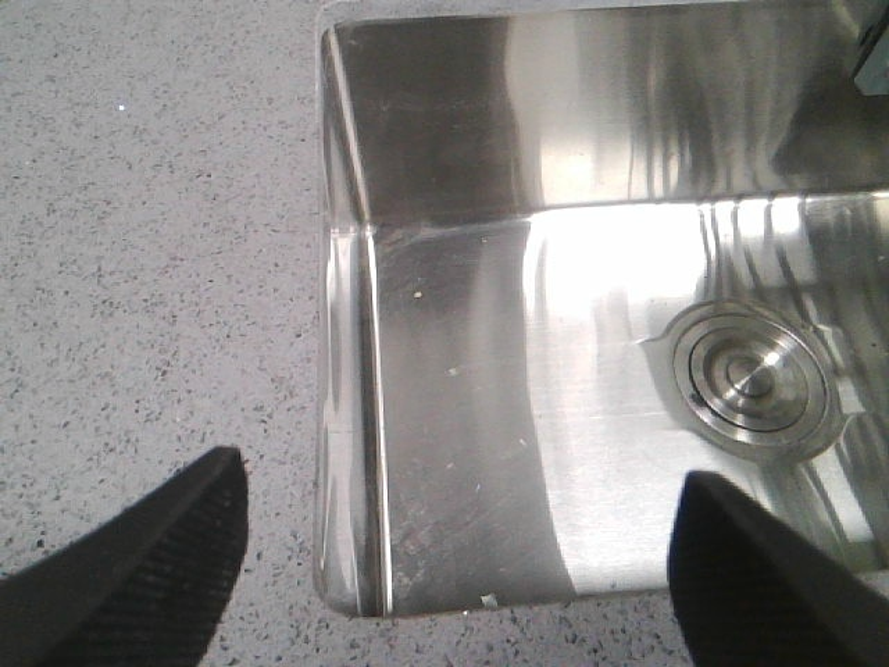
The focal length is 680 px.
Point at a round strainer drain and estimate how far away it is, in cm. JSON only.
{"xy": [752, 378], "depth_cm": 50.7}
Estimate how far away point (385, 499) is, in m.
0.44
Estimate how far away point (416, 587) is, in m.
0.42
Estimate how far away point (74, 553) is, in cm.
8.1
